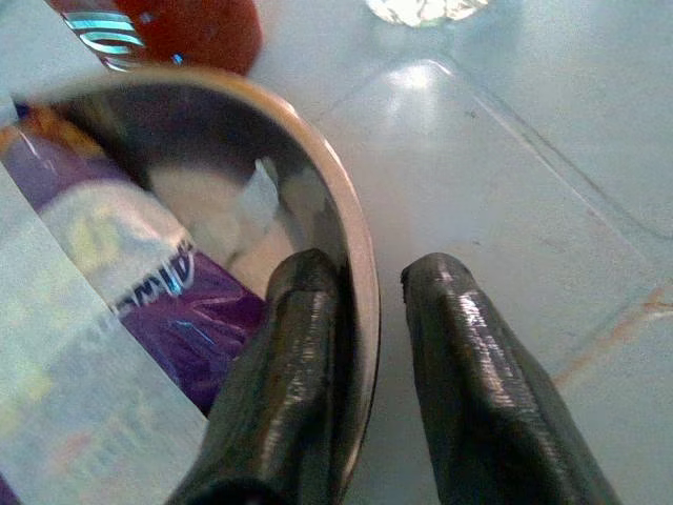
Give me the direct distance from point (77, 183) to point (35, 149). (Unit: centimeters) Around 1.5 cm, point to point.
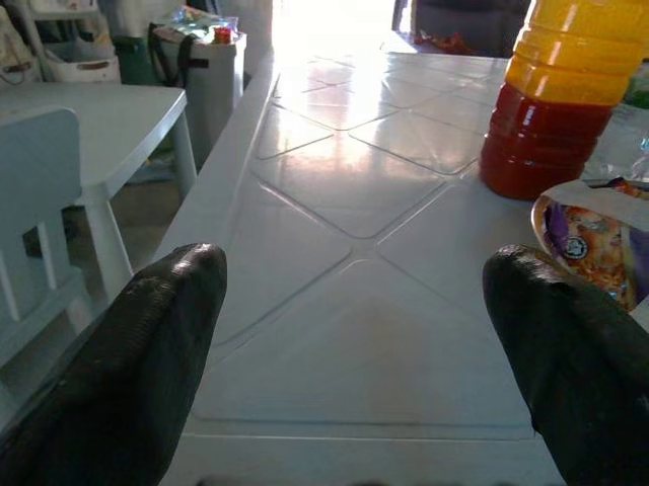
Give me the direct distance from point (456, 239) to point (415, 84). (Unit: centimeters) Around 37.8 cm, point to point.
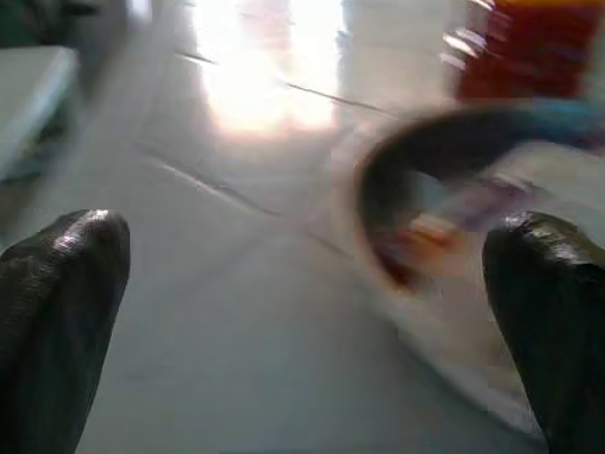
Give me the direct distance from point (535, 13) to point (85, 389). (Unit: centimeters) Around 24.8 cm, point to point.
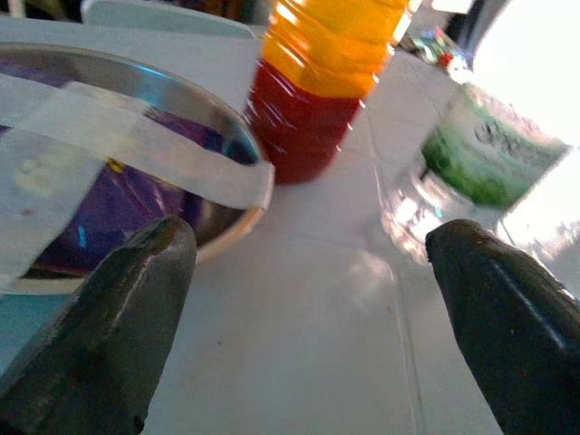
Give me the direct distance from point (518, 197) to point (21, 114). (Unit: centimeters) Around 23.1 cm, point to point.
